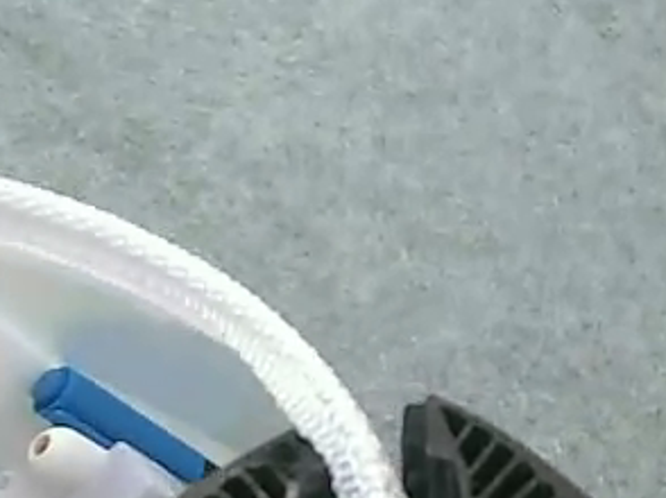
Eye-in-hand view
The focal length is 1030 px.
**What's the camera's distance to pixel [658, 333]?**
423 mm

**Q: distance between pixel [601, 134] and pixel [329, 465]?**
367 mm

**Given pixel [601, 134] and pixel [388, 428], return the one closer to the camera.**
pixel [388, 428]

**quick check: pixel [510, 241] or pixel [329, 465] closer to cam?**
pixel [329, 465]

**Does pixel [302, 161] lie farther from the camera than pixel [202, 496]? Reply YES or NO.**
YES

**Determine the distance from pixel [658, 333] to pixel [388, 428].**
124 mm

